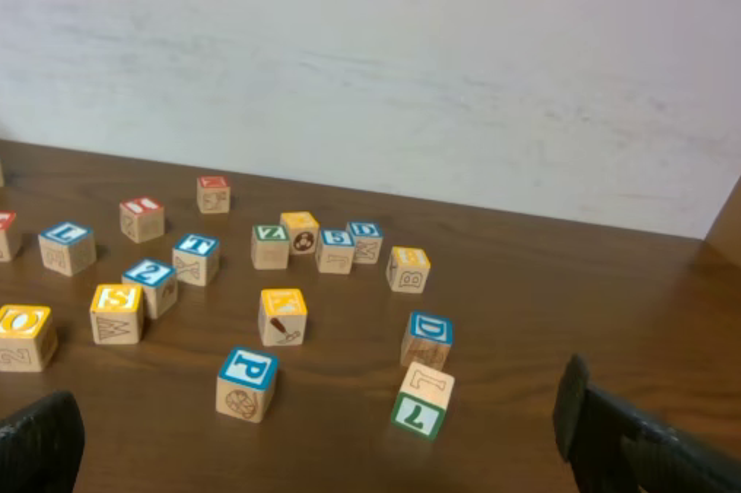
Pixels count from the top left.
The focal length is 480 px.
Side to side, the width of the cube @ (x=251, y=366) is about 3.2 cm.
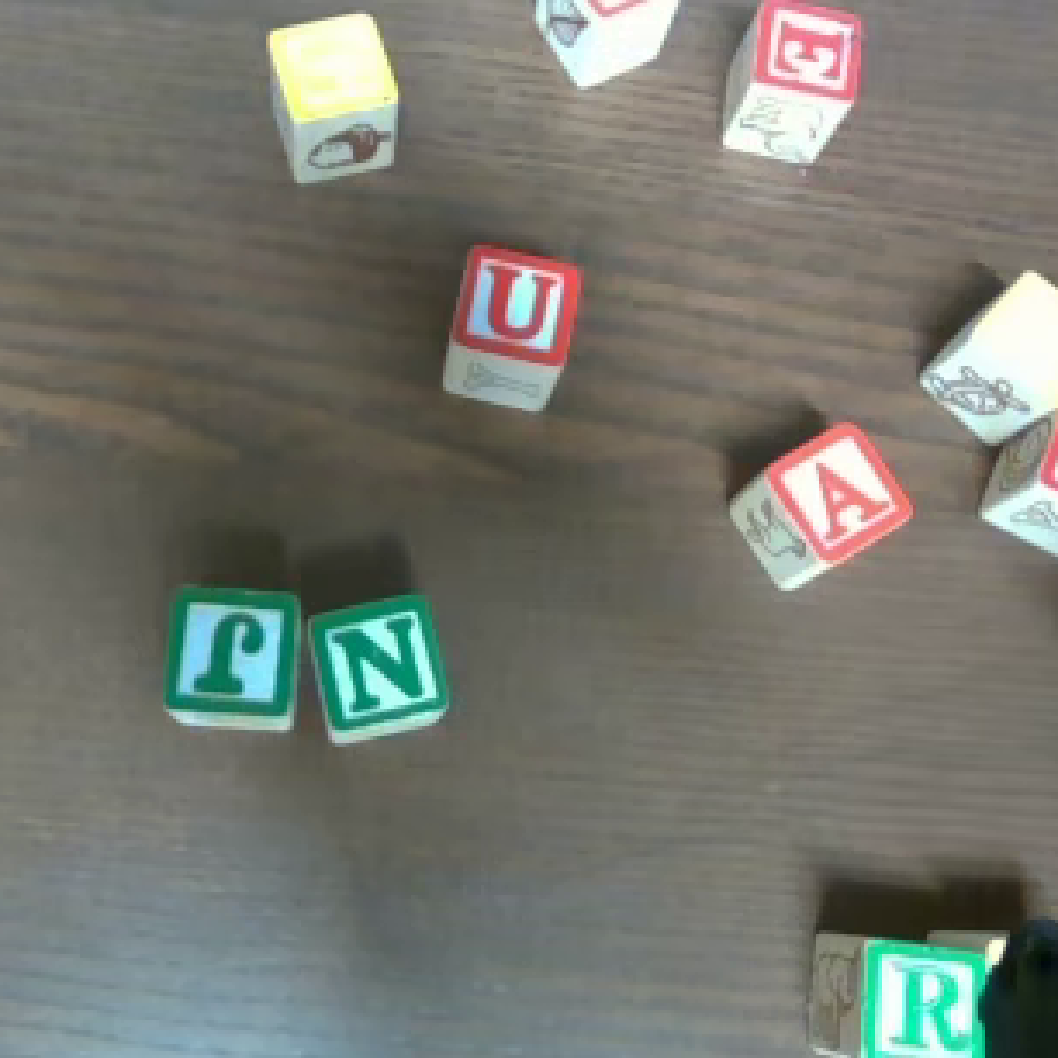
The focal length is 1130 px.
Side to side, the width of the red-lettered cube @ (x=821, y=503) is about 3.8 cm.
